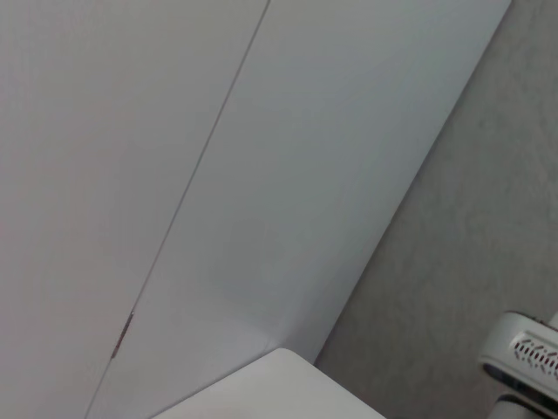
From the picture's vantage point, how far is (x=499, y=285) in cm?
101.0

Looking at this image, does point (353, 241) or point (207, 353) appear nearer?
point (207, 353)

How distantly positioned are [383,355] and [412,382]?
0.254ft

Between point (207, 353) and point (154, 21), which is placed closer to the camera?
point (154, 21)

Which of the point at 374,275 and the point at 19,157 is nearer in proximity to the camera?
the point at 19,157

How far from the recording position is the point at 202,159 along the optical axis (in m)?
0.409

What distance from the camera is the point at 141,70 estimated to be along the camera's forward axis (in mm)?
313

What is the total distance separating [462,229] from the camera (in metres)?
1.044

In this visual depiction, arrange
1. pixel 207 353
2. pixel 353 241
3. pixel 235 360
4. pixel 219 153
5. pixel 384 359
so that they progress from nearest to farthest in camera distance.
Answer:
1. pixel 219 153
2. pixel 207 353
3. pixel 235 360
4. pixel 353 241
5. pixel 384 359

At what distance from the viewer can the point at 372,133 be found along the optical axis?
2.360 ft

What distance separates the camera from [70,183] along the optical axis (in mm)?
310

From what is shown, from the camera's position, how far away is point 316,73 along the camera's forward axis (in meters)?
0.498

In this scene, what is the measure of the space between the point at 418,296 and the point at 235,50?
831 mm

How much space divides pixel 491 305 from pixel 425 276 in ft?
0.429

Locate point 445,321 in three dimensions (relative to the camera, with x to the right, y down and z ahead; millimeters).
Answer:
(342, 218, 1060)

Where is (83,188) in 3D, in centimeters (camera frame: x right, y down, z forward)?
(-11.4, -1.4, 32.1)

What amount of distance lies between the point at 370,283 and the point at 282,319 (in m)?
0.396

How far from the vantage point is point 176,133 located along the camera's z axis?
0.369 meters

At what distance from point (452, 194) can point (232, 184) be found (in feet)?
2.312

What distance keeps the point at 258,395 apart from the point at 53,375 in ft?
1.185

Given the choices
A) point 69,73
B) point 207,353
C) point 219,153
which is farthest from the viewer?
point 207,353

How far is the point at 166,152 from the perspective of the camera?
1.209ft

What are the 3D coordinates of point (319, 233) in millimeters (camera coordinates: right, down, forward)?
(65, 31, 744)
